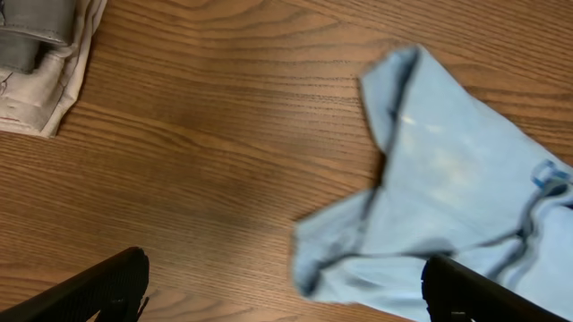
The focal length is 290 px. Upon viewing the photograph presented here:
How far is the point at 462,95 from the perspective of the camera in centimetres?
25.7

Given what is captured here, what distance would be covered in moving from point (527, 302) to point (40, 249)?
1.153 feet

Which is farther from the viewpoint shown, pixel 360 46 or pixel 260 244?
pixel 260 244

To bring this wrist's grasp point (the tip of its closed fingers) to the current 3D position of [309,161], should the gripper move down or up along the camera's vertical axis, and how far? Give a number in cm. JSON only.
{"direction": "up", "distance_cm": 3.4}

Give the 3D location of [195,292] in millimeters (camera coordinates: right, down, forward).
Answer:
(-91, 129, 285)

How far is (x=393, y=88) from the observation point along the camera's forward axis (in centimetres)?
25.9

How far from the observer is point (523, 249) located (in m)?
0.283

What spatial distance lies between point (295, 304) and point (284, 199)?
0.114 m

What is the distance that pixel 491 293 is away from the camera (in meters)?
0.066

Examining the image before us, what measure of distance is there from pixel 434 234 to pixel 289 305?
15.8 cm

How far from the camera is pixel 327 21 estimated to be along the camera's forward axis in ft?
0.804

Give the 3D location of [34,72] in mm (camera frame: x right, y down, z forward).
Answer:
(-176, -62, 199)

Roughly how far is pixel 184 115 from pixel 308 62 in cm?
11.7

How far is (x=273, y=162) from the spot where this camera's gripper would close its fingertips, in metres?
0.173

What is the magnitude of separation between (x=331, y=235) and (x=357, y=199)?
0.136 feet

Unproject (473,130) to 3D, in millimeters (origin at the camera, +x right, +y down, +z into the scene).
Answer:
(160, -27, 249)

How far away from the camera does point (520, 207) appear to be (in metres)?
0.278

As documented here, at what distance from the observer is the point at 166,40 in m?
0.240

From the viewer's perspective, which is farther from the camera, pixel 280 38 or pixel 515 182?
pixel 515 182

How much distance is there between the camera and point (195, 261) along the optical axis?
0.279m

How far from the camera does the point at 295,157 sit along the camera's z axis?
26.6 centimetres

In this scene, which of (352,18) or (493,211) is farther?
(493,211)

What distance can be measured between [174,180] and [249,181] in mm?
68

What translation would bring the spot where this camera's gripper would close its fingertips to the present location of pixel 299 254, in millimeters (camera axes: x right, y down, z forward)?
(12, 56, 186)

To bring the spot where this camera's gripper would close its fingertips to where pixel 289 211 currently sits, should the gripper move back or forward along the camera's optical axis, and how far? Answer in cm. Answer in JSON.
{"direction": "forward", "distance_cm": 18.0}
